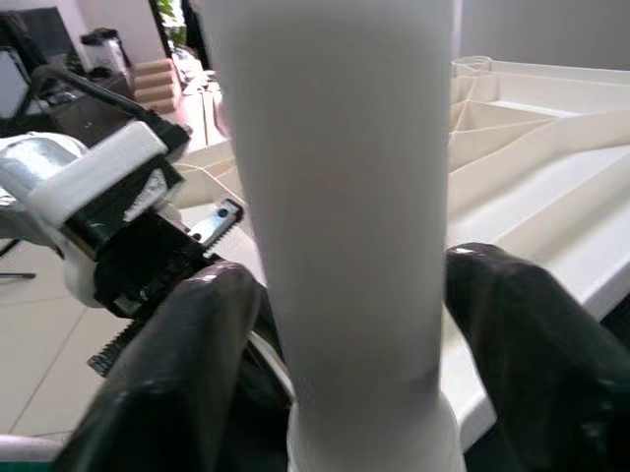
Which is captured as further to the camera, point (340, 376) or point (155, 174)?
point (155, 174)

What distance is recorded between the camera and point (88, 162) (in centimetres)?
13.8

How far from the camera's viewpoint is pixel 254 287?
10.0cm

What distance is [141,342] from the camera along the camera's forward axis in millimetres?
65

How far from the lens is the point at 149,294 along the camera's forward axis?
17.3 centimetres

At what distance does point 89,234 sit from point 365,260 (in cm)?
11.8

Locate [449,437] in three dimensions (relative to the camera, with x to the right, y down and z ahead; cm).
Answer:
(3.2, 4.9, 9.3)

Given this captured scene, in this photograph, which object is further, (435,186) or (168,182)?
(168,182)

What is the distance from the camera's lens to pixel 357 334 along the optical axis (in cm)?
7.1

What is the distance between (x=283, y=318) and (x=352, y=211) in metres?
0.030

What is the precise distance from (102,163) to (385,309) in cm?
11.6

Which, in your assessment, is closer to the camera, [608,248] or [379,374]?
[379,374]

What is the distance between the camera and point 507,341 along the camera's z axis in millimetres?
70

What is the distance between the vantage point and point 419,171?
0.061m

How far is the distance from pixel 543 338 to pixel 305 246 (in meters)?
0.041

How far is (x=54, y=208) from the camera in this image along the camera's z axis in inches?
5.40

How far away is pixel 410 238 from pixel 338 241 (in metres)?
0.012

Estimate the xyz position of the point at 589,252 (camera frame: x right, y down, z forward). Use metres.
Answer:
(0.187, 0.015, 0.269)

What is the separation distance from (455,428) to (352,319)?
52mm

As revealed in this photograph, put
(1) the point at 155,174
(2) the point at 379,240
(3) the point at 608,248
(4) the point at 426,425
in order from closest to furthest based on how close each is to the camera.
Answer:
1. (2) the point at 379,240
2. (4) the point at 426,425
3. (1) the point at 155,174
4. (3) the point at 608,248

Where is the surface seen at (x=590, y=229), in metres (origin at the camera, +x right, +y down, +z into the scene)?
(0.203, 0.000, 0.292)

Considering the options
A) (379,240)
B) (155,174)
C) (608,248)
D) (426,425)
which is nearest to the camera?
(379,240)

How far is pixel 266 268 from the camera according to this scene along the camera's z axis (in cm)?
7.5
